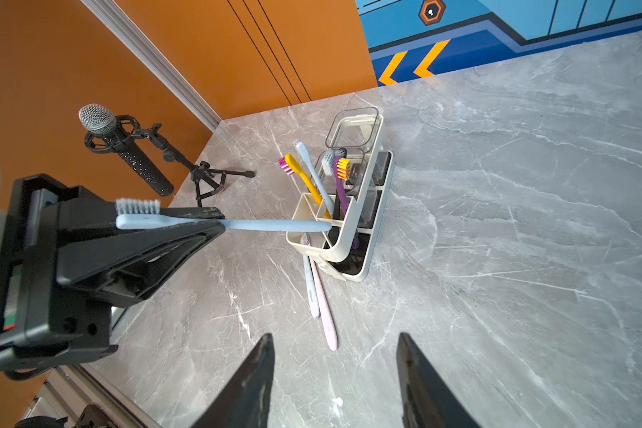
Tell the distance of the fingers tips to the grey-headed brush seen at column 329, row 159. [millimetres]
170 millimetres
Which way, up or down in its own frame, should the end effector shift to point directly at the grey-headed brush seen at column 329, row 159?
up
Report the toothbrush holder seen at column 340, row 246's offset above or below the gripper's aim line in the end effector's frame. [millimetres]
76 millimetres down
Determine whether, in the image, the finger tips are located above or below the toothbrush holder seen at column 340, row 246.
below
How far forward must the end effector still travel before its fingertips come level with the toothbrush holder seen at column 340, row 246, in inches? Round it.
7 inches
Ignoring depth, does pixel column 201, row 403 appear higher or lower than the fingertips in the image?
lower
